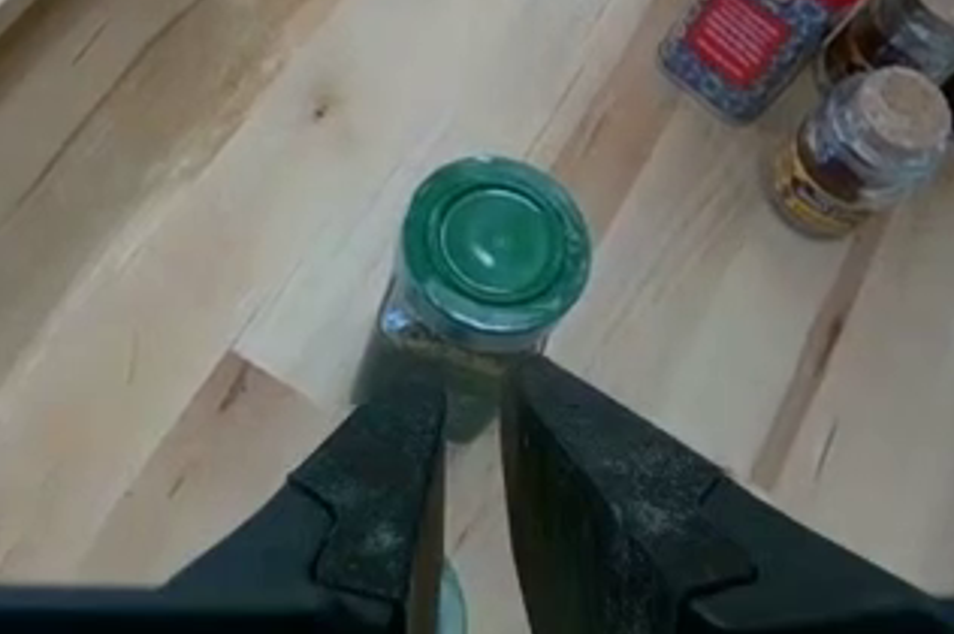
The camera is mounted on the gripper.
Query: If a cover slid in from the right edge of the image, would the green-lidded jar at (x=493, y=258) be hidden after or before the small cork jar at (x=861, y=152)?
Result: After.
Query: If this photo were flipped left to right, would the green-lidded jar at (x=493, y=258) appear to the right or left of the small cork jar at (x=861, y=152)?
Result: Right.
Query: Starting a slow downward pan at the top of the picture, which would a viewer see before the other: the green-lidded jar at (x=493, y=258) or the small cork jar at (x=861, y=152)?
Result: The small cork jar.
